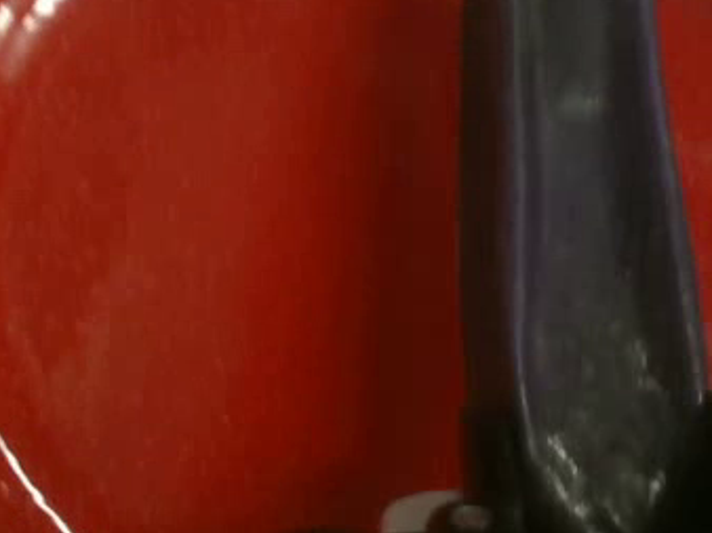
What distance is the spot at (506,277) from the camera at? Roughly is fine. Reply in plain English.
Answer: Along the camera's viewing axis, the spot at (506,277) is 18 cm out.
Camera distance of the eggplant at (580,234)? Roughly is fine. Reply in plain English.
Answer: From the viewpoint of this photo, the eggplant at (580,234) is 18 cm away.
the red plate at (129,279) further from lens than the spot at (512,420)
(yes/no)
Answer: yes
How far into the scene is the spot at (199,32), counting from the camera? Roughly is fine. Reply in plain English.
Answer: The depth at the spot at (199,32) is 28 cm.
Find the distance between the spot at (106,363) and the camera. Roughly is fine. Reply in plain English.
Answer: In camera coordinates, the spot at (106,363) has a depth of 27 cm.
